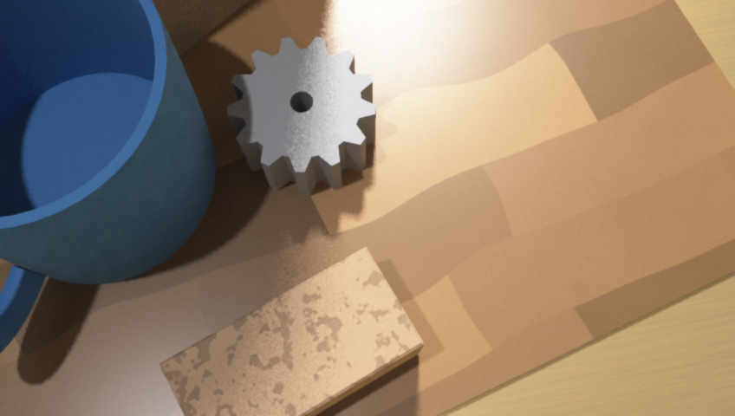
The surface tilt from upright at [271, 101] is 90°.
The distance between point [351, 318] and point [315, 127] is 6.1 cm.
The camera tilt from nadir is 17°.
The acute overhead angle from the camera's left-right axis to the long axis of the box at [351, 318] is 30°.
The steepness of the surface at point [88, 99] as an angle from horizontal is 0°.
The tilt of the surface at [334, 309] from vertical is 90°.
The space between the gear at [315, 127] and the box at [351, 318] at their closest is 2.8 cm.
